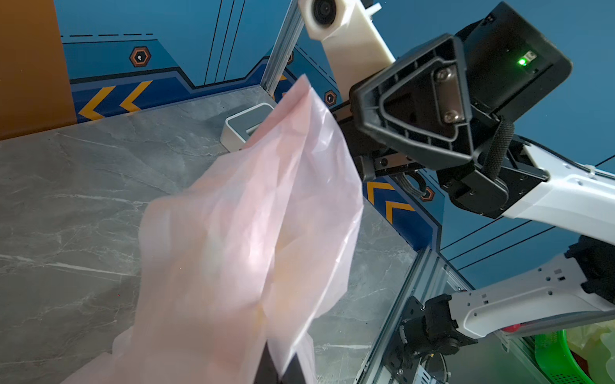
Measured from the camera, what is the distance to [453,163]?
0.15 metres

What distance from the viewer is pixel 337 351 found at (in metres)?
0.51

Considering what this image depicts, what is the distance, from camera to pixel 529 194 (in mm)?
258

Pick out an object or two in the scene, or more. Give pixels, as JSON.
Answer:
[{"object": "plastic bag", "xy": [246, 238]}]

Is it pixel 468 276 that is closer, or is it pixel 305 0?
pixel 305 0

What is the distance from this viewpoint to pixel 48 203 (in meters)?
0.39

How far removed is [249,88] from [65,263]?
666mm

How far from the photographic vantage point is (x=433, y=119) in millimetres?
154

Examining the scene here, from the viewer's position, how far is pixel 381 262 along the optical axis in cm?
70.7

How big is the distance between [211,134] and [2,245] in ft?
1.42

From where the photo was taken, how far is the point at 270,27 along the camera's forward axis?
2.550 feet

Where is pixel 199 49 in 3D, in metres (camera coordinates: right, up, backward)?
(-0.266, 0.324, -0.630)

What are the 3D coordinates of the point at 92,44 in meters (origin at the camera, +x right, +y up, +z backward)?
(-0.385, 0.246, -0.438)

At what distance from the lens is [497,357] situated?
722 mm

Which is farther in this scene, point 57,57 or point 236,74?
point 236,74

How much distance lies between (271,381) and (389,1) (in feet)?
2.63

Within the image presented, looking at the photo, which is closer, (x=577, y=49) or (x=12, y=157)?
(x=12, y=157)

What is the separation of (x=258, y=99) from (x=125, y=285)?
24.73 inches
